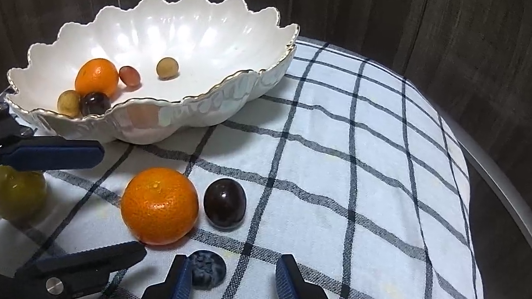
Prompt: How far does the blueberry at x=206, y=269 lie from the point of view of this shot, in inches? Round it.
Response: approx. 5 inches

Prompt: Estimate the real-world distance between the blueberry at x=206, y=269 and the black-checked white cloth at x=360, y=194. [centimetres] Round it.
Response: approx. 12 centimetres

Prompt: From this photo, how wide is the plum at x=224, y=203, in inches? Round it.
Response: approx. 1 inch

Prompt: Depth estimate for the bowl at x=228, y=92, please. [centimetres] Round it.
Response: approx. 15 centimetres

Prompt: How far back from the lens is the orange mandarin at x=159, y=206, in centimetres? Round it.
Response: approx. 13 centimetres

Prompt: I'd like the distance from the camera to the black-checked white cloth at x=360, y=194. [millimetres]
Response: approx. 174 millimetres

